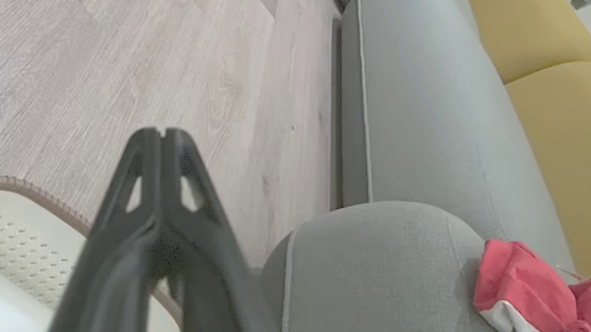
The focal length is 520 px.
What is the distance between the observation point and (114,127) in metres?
0.732

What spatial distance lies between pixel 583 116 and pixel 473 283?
4.524 ft

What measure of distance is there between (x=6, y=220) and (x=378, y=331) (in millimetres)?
435

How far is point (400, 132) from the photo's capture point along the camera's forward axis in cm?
126.9

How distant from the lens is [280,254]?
2.700 ft

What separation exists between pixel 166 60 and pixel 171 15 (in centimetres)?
12.8

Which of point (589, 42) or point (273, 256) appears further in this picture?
point (589, 42)

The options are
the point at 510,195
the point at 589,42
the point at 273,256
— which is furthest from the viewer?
the point at 589,42

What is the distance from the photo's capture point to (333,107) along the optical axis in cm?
155.1

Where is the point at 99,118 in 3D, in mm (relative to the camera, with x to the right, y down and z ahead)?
(-282, -65, 714)

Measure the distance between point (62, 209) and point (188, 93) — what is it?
535 millimetres

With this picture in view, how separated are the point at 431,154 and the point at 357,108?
0.312m

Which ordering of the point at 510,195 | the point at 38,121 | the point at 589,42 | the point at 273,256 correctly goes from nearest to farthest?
the point at 38,121 < the point at 273,256 < the point at 510,195 < the point at 589,42

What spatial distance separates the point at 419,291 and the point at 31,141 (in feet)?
1.635

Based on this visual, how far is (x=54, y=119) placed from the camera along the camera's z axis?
638mm

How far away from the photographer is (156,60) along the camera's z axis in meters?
0.885

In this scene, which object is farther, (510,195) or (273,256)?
(510,195)

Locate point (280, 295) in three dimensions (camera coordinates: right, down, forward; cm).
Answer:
(-2.5, 17.6, 76.4)

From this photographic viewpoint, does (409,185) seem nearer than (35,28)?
No

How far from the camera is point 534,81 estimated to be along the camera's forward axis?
206.1cm

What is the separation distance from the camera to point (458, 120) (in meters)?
1.237

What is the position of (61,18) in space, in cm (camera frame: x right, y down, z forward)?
(-34.8, -21.8, 70.6)

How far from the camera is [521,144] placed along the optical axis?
147.8cm
